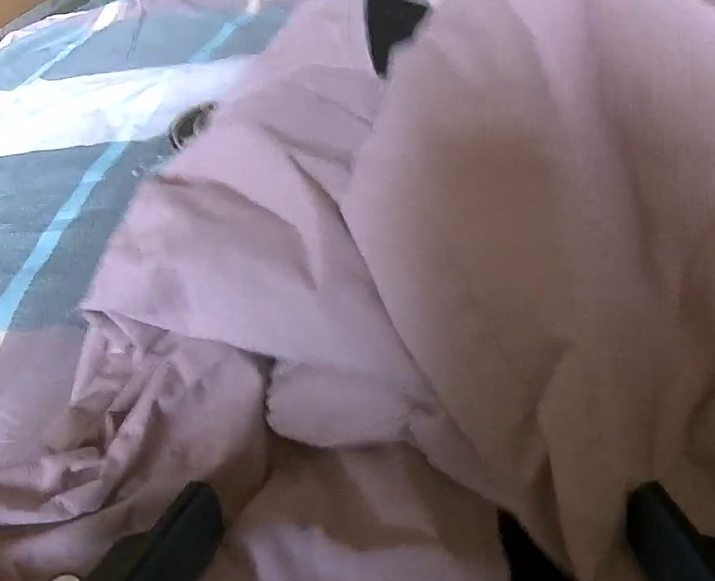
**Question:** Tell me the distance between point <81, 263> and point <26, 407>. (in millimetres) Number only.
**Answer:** 79

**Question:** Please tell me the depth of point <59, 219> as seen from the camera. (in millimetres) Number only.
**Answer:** 240

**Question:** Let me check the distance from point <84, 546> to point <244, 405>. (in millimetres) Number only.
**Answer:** 53

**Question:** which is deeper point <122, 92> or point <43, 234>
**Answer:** point <122, 92>

